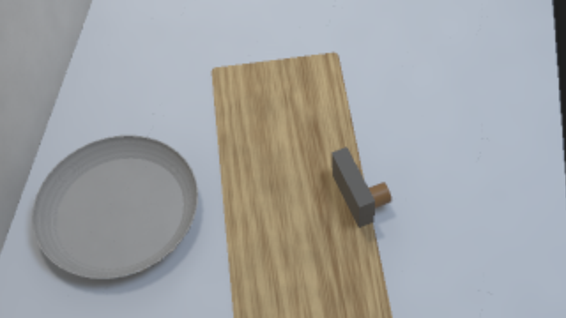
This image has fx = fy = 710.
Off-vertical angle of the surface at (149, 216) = 90 degrees
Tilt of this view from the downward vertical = 33 degrees
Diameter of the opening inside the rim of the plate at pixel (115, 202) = 231 mm
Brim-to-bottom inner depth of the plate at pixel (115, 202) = 25 mm
